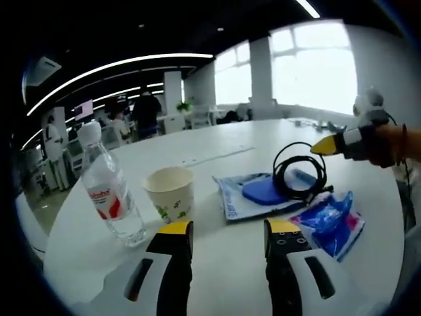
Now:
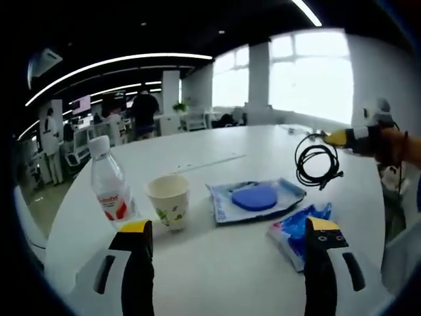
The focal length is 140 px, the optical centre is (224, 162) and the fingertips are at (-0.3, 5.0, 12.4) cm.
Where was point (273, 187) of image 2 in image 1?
[286, 179]
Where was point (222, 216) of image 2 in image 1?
[233, 212]
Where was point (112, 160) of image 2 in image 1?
[105, 151]
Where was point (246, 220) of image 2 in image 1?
[260, 215]
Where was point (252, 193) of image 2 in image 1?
[265, 185]
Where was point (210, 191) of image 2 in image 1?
[218, 183]
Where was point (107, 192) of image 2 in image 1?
[97, 186]
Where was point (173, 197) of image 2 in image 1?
[174, 191]
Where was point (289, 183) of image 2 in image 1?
[303, 173]
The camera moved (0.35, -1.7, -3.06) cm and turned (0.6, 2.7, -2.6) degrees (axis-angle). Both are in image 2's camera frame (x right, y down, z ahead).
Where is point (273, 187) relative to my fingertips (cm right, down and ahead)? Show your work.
Same point in image 1: (286, 179)
Lens distortion: small
Without the rotation = (286, 179) rotated by (-0.6, -2.7, 2.6) degrees = (278, 183)
Parallax in x = 278 - 273 = 5 px, too small to triangulate
Depth ≈ 32.9 cm
Right of the camera ≈ 12.2 cm
Down from the camera ≈ 6.4 cm
From the fingertips = (right, down, depth) - fingertips = (12.2, 6.4, 32.9) - (-0.3, 5.0, 12.4) = (12.5, 1.4, 20.5) cm
Would the fingertips close on that exact spot? no
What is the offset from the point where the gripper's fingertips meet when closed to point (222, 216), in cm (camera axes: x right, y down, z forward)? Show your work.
Same point in image 1: (233, 212)
Lens distortion: small
Without the rotation = (233, 212) rotated by (-0.6, -2.7, 2.6) degrees = (224, 214)
Parallax in x = 224 - 222 = 2 px, too small to triangulate
Depth ≈ 24.4 cm
Right of the camera ≈ -0.3 cm
Down from the camera ≈ 9.9 cm
From the fingertips = (right, down, depth) - fingertips = (-0.3, 9.9, 24.4) - (-0.3, 5.0, 12.4) = (0.0, 4.9, 12.0) cm
Would the fingertips close on that exact spot? no
